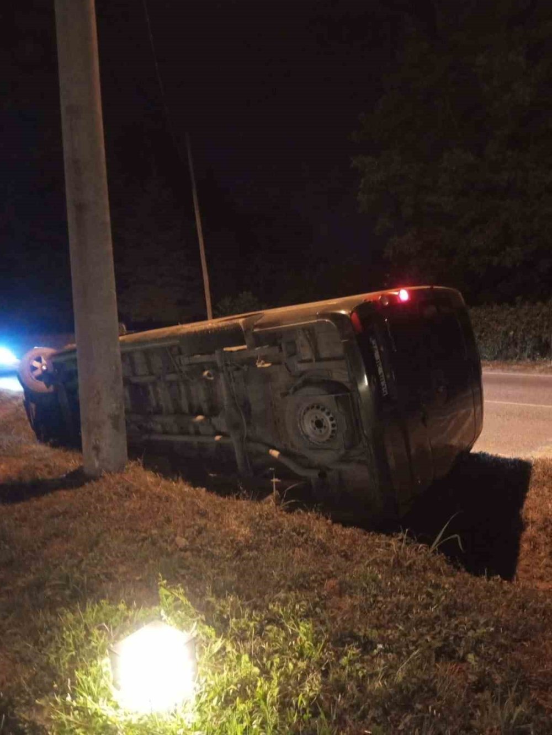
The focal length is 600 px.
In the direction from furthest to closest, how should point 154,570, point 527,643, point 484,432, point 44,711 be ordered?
point 484,432 > point 154,570 > point 527,643 > point 44,711

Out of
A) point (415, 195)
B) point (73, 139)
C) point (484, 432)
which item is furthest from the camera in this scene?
point (415, 195)

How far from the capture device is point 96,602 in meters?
3.55

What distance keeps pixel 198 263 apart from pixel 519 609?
3205cm

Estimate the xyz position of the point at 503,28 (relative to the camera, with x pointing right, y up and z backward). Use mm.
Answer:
(6348, 9487, -16875)

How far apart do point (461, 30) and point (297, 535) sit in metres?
18.4

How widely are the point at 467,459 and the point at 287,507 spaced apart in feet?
8.67

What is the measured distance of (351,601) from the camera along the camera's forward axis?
3465mm

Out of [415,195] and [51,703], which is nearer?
[51,703]

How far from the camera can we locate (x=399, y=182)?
19.7 meters

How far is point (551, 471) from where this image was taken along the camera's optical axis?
635 centimetres

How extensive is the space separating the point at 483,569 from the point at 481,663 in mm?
1900

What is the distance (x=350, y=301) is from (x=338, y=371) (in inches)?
21.8

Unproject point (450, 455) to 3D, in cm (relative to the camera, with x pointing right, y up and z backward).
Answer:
(154, -78, -534)

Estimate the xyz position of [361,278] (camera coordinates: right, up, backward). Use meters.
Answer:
(3.99, 4.16, -28.25)

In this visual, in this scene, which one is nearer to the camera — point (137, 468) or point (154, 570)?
point (154, 570)

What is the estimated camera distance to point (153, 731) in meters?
2.46

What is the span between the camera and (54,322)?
34969 millimetres

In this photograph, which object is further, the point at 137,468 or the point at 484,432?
the point at 484,432

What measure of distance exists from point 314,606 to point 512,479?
3.68 meters

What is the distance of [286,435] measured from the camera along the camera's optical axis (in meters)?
5.19

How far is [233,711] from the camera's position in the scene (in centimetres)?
258

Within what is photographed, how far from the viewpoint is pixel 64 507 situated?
17.3 ft
